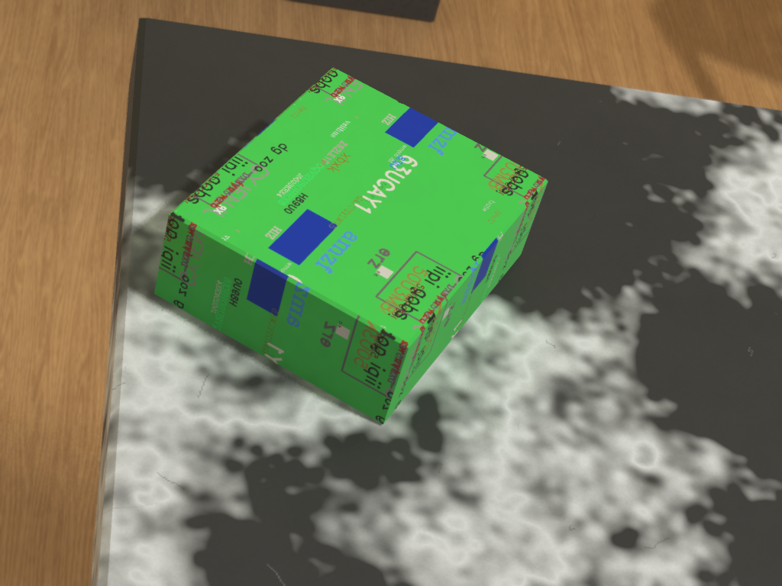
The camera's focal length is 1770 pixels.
Please tell me the depth of the box at [349, 241] as seen from the camera. Give it in centimeters.
About 44.3 cm

Are the camera and the spot at [300, 366] more than 67 cm apart? (yes/no)
No

Please tell me the depth of the spot at [491, 182] as seen from the camera. Give it in centimeters.
About 47.2 cm

What is the distance between the spot at [300, 366] and the spot at [235, 390], measured point to point? Give it in centimeters.
About 1.7 cm

Tell me the distance from the camera to the spot at [257, 228]. Give it in centimeters.
About 43.9 cm

Of the spot at [235, 390] and the spot at [679, 226], which is a longer way from the camera?
The spot at [679, 226]

Looking at this photo, would you say the spot at [550, 59] is nearer to the camera than the spot at [479, 247]? (yes/no)
No

